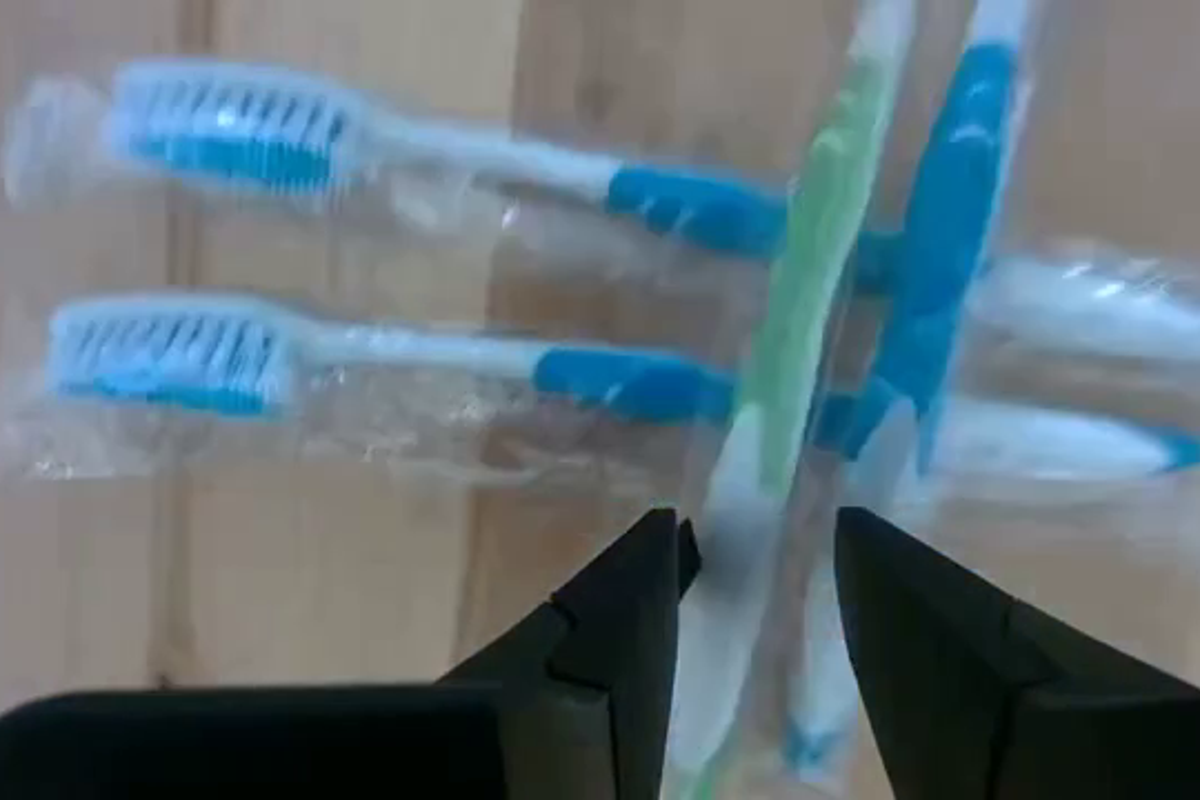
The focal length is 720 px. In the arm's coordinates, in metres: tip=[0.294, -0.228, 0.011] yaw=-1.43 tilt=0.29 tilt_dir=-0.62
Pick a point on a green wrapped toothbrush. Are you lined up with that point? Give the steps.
Green wrapped toothbrush: at (796, 354)
Going straight down, the gripper lands at: (747, 527)
Error right in the picture ≈ 0.007 m
Error up in the picture ≈ 0.027 m
Picture right, in the arm's axes = (cos(yaw), sin(yaw)) = (cos(-1.43), sin(-1.43)) = (0.140, -0.990)
Picture up, in the arm's axes = (-sin(yaw), cos(yaw)) = (0.990, 0.140)
Move = error right · picture right + error up · picture up = 0.007 · (0.140, -0.990) + 0.027 · (0.990, 0.140) = (0.028, -0.003) m
Target = tip + move = (0.294, -0.228) + (0.028, -0.003) = (0.322, -0.231) m
Distance to move = √(0.028² + (-0.003)²) = 0.028 m
Lined up (within 0.02 m)? 0.028 ≥ 0.02, so no
